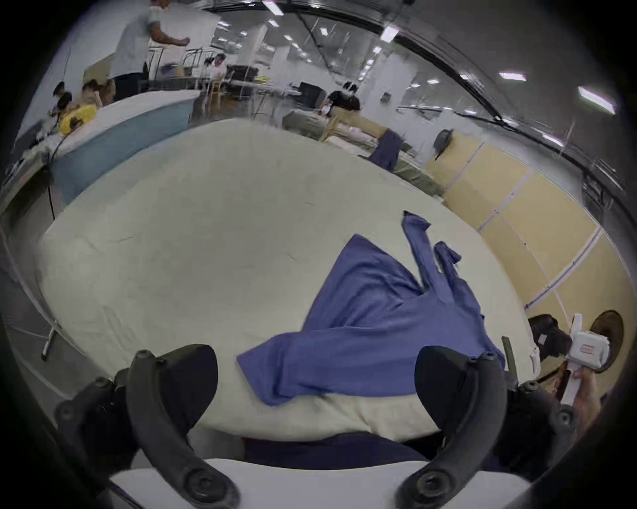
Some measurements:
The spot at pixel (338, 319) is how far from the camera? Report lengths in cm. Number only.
27.3

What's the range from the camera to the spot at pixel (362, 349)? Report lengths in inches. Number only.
9.8

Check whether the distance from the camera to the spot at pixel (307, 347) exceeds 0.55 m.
no

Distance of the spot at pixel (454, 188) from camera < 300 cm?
yes

